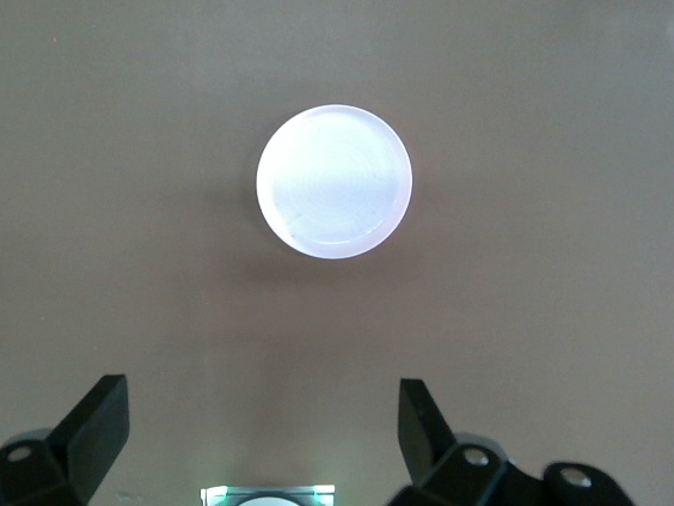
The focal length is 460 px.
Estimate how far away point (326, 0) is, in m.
0.519
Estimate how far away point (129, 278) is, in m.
0.592
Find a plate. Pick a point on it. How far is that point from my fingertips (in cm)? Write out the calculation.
Where the fingertips would meet: pixel (267, 389), depth ≈ 16.4 cm
Plate: pixel (334, 183), depth ≈ 56.7 cm
Forward = object depth − fingertip depth = 56.7 − 16.4 = 40.3 cm
Right of the fingertips ≈ 5.5 cm
Down from the fingertips ≈ -10.5 cm
Total distance = √(forward² + right² + down²) = √(40.3² + 5.5² + (-10.5)²) = 42.0 cm
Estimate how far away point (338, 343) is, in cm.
61.8
